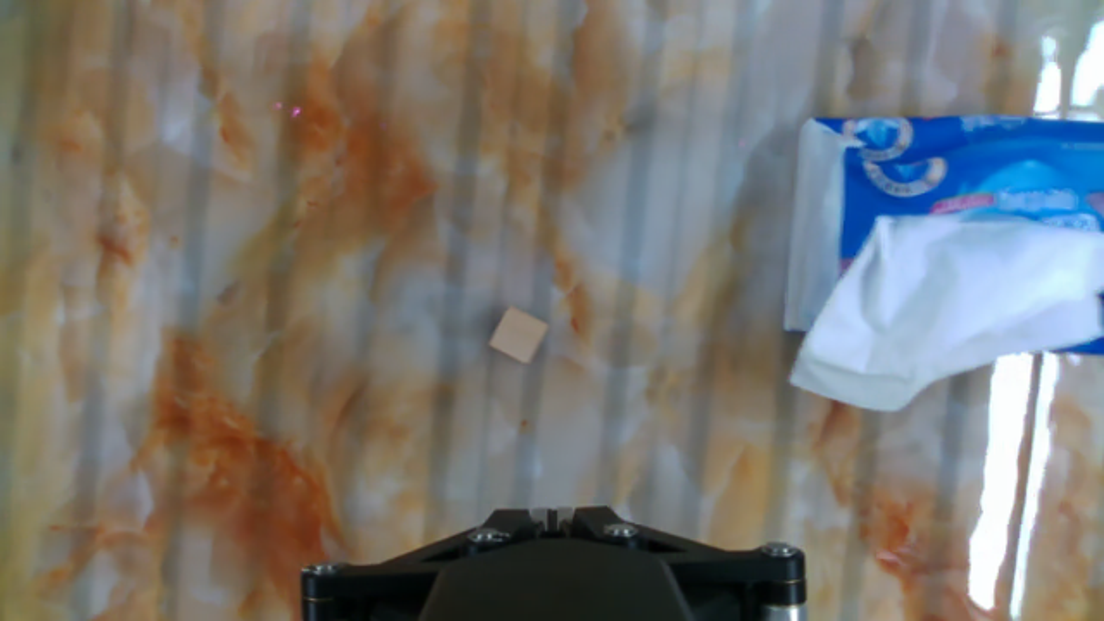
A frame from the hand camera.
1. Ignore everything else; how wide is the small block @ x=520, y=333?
20 mm
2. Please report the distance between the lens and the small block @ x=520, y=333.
344 mm
